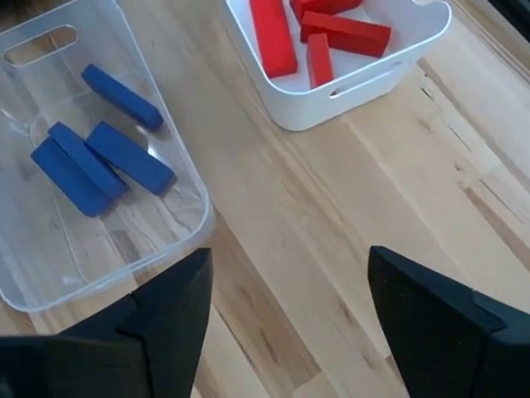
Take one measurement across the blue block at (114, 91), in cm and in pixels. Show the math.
Physical size ≈ 8.2 cm
Edge pixels: (84, 70), (160, 124)
Size in the image = √((160 - 84)² + (124 - 70)²) = 93 px
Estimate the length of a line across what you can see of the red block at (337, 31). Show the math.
Physical size ≈ 7.4 cm
Edge pixels: (302, 25), (388, 42)
Size in the image = √((388 - 302)² + (42 - 25)²) = 88 px
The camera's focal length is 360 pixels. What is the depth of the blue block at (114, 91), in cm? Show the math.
Distance from the camera = focal length · physical size / size in the image = 360 · 8.2 / 93 = 31.7 cm
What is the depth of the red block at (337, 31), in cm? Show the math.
Distance from the camera = focal length · physical size / size in the image = 360 · 7.4 / 88 = 30.3 cm
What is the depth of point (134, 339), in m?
0.058
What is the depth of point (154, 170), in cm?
29.5
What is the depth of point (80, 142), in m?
0.295
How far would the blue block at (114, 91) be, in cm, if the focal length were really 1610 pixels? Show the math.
Distance from the camera = focal length · physical size / size in the image = 1610 · 8.2 / 93 = 142.0 cm
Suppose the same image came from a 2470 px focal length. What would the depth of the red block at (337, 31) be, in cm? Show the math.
Distance from the camera = focal length · physical size / size in the image = 2470 · 7.4 / 88 = 207.7 cm
